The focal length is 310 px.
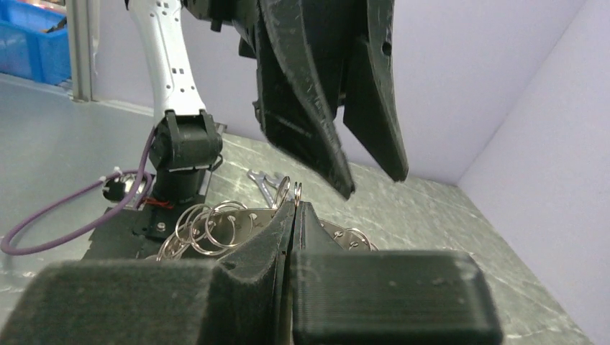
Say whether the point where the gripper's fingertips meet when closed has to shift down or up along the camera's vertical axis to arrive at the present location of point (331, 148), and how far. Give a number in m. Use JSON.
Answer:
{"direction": "up", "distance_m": 0.031}

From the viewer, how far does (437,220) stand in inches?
28.74

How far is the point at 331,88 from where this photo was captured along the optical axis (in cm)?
21.3

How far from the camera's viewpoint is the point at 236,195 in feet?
1.867

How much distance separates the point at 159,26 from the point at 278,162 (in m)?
0.363

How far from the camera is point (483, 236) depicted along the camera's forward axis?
73.6 centimetres

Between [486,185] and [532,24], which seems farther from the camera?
[486,185]

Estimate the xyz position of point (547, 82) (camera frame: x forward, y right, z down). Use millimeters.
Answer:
(743, 571, -214)

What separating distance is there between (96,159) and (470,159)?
3.028 ft

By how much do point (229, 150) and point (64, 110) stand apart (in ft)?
1.063

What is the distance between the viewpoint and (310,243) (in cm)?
9.2

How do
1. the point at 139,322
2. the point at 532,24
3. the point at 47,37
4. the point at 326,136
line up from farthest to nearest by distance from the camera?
the point at 532,24, the point at 47,37, the point at 326,136, the point at 139,322

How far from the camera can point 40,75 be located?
65.2 centimetres

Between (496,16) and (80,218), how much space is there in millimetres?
878

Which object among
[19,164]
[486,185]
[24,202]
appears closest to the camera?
[24,202]

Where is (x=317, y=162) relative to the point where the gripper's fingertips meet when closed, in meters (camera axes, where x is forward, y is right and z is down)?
(0.043, 0.010, -0.024)

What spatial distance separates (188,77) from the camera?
1.454 ft

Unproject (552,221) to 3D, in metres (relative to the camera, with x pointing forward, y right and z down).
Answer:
(0.667, 0.523, 0.110)

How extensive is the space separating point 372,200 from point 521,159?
1.319ft

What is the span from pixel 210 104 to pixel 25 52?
1.207 feet

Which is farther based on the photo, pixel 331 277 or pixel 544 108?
pixel 544 108

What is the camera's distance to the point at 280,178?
0.658 meters

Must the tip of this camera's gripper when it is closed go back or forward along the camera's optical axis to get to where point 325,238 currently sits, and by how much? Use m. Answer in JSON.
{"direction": "back", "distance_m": 0.051}

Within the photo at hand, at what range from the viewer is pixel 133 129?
63.0cm

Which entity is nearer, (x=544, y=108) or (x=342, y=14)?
(x=342, y=14)

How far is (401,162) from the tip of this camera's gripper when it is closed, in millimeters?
73

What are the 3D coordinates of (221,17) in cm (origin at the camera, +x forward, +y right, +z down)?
(28.1, -8.1, -13.9)
